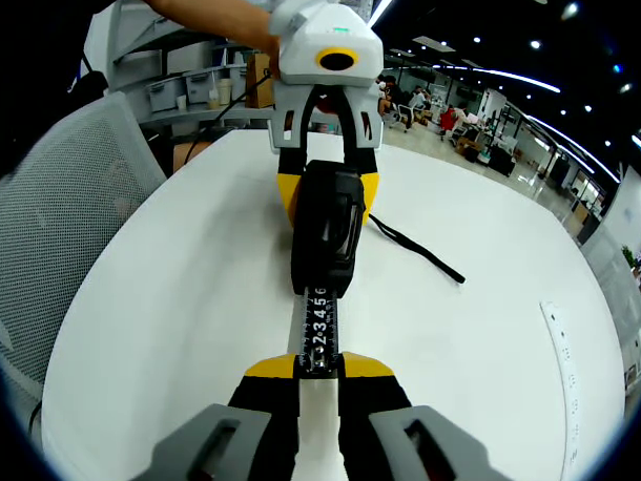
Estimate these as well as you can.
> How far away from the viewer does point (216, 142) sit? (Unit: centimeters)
42.7 cm
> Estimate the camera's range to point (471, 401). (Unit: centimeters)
11.2 cm
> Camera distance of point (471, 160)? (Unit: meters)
3.566 m
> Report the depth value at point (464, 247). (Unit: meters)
0.252 m
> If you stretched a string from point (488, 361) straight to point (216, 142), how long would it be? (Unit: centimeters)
58.5 cm
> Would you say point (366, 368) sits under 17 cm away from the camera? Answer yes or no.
yes
